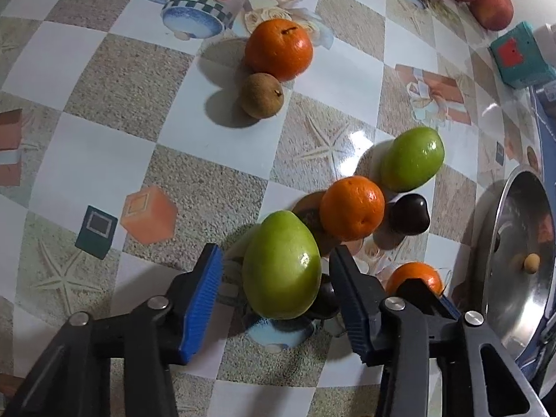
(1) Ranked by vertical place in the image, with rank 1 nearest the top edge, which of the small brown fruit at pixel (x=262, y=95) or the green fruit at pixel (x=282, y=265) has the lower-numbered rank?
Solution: the small brown fruit
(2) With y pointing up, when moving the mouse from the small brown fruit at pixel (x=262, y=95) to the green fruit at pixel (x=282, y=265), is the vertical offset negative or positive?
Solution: negative
